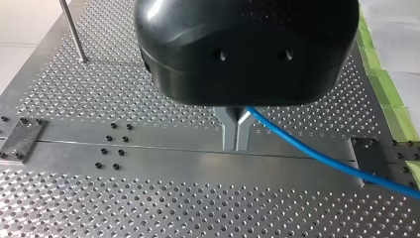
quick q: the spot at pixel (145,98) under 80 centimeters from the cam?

Yes

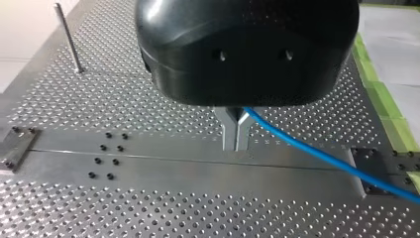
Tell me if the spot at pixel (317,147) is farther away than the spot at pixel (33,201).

Yes

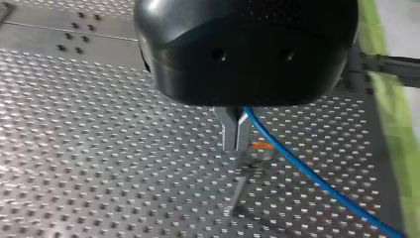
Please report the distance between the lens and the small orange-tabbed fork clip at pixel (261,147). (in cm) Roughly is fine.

44 centimeters

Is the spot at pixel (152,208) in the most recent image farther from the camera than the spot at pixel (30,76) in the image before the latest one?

No

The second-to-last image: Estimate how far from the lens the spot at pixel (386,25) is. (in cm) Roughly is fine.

91 centimeters

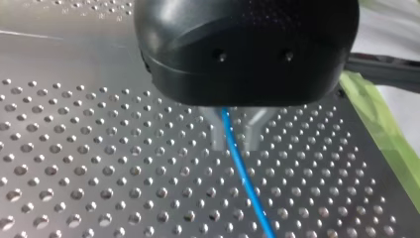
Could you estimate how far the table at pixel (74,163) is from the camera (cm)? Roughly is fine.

23 centimeters

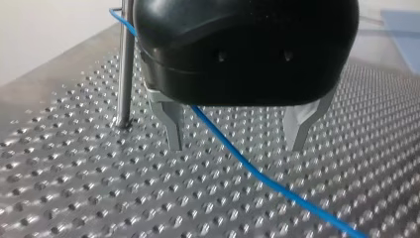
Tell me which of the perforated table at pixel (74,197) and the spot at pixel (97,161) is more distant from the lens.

The spot at pixel (97,161)

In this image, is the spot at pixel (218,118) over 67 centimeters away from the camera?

No

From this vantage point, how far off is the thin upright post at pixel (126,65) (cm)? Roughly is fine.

26 centimeters

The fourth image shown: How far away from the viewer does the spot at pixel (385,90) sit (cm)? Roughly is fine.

40 centimeters

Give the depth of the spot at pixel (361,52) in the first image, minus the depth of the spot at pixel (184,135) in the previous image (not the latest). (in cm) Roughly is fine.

47 centimeters

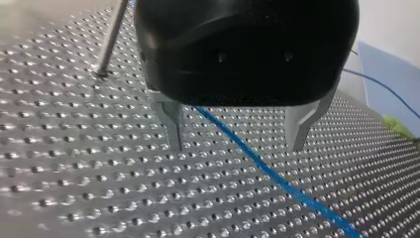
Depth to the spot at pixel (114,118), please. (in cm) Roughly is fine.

29 centimeters

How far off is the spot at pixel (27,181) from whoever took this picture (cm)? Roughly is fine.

21 centimeters

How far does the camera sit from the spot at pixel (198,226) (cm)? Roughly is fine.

25 centimeters

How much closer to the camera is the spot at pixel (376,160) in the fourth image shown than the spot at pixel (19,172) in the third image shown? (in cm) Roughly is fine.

6 centimeters

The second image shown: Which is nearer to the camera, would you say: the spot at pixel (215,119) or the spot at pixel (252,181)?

The spot at pixel (252,181)

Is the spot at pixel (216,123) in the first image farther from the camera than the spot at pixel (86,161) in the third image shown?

Yes

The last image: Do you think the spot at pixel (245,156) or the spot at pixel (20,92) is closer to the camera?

The spot at pixel (20,92)

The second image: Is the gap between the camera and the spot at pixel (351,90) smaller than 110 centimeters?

Yes

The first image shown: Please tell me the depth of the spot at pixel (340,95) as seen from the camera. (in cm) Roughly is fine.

64 centimeters

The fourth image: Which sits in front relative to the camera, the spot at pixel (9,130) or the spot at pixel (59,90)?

The spot at pixel (9,130)

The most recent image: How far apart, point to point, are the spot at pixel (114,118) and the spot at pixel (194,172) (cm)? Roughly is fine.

9 centimeters

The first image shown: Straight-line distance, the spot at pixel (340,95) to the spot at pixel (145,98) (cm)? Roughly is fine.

41 centimeters

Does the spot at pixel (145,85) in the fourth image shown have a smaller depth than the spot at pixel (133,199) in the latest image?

No

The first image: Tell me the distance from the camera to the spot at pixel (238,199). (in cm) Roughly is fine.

48 centimeters

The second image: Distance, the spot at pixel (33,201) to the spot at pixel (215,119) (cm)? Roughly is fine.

34 centimeters

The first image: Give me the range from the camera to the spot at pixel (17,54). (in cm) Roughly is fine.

177 centimeters

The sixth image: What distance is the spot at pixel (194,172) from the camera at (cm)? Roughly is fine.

29 centimeters

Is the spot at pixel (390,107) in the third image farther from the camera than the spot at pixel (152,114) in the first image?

No

